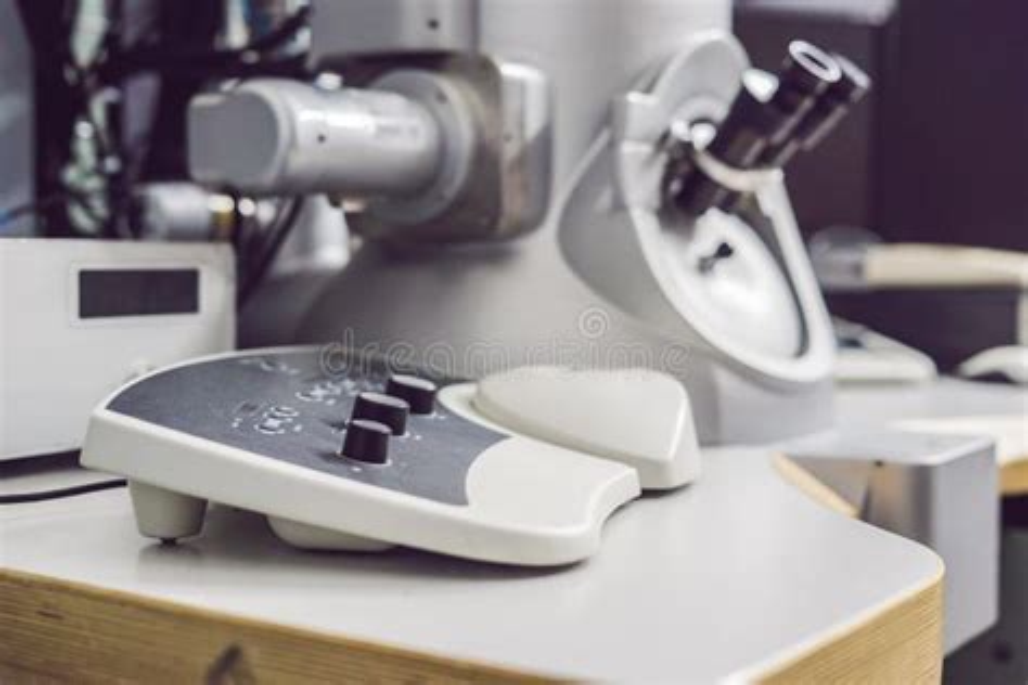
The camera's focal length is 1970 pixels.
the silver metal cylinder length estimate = 0.17 meters.
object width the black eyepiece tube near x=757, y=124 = 0.05 meters.
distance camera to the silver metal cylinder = 1.31 meters.
